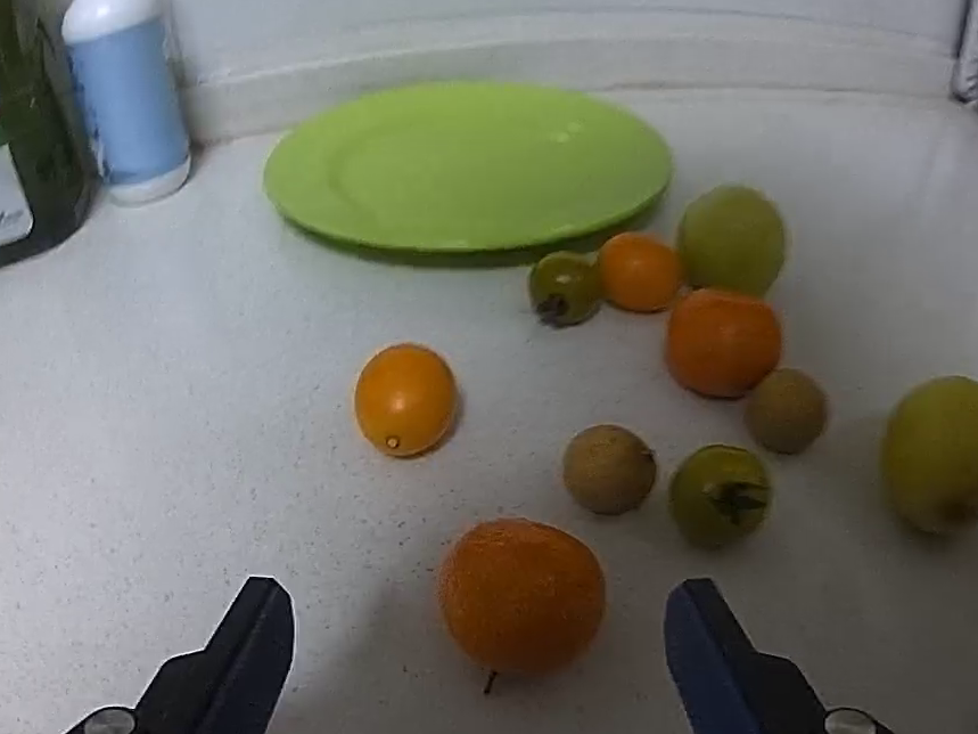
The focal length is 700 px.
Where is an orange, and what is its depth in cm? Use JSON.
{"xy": [723, 348], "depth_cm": 22.5}
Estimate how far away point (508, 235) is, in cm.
29.8
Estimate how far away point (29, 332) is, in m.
0.291
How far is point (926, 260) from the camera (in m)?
0.320
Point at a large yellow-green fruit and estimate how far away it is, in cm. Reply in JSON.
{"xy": [951, 434], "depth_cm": 17.3}
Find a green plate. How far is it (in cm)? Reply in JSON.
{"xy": [432, 168], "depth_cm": 37.7}
